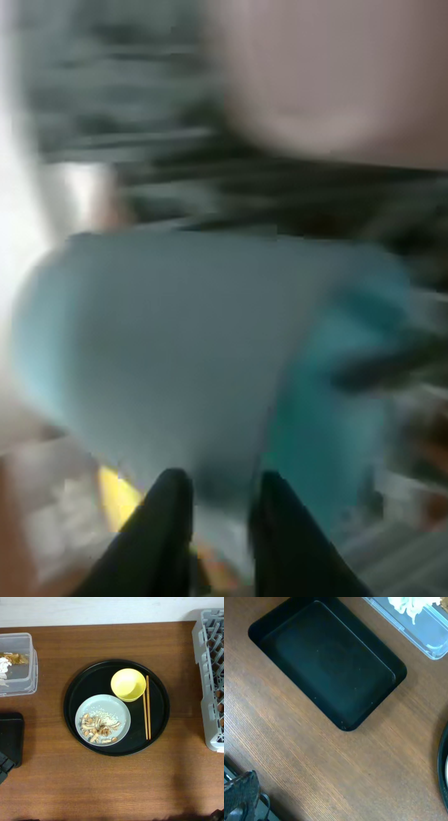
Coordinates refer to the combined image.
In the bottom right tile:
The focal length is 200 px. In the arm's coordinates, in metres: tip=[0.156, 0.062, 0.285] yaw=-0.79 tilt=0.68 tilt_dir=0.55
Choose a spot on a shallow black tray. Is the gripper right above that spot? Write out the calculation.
Shallow black tray: at (327, 665)
Where the gripper would land: (328, 758)
Gap right in the image ≈ -0.009 m
Gap up in the image ≈ 0.185 m
Image right, in the arm's axes = (cos(yaw), sin(yaw)) = (cos(-0.79), sin(-0.79)) = (0.704, -0.710)
Image up, in the arm's axes = (-sin(yaw), cos(yaw)) = (0.710, 0.704)
Move = gap right · image right + gap up · image up = -0.009 · (0.704, -0.710) + 0.185 · (0.710, 0.704) = (0.125, 0.137) m
New position = tip + move = (0.156, 0.062) + (0.125, 0.137) = (0.281, 0.199) m
Distance to move = √(0.125² + 0.137²) = 0.185 m
Lined up (within 0.02 m)? 0.185 ≥ 0.02, so no
